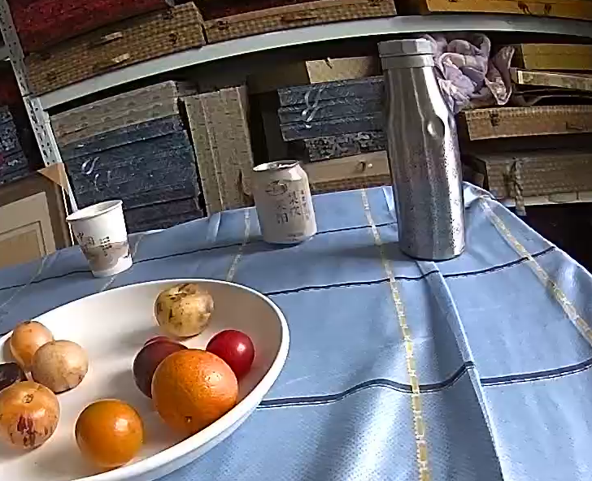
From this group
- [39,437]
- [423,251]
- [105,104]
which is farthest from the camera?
[105,104]

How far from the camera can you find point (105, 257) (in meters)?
0.58

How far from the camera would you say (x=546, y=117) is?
1.25 m

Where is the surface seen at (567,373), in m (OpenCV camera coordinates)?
(0.177, 0.069, 0.280)

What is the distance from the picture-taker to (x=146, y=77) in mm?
1398

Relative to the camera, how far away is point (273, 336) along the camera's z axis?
12.61 inches

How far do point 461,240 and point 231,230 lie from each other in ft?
0.99

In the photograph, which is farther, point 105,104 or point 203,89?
point 203,89

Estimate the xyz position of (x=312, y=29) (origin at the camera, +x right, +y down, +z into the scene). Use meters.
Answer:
(0.074, -0.589, 1.311)

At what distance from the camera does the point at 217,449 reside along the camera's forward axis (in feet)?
0.85

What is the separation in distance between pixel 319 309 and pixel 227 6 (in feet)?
3.88

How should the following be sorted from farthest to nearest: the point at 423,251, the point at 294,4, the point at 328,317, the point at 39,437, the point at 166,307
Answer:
the point at 294,4 → the point at 423,251 → the point at 328,317 → the point at 166,307 → the point at 39,437

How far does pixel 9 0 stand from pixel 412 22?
3.638 feet

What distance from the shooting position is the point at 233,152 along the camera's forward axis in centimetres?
145.7

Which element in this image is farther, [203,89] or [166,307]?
[203,89]

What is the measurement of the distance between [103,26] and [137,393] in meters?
1.27

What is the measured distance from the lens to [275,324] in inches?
13.00

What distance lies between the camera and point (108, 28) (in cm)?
127.7

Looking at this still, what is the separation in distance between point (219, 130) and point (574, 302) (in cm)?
122.0

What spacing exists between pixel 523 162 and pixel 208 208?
0.93 metres

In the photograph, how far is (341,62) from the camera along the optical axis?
1.42m

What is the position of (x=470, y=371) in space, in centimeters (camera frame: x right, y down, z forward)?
(10.7, 7.1, 28.1)

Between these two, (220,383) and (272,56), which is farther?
(272,56)
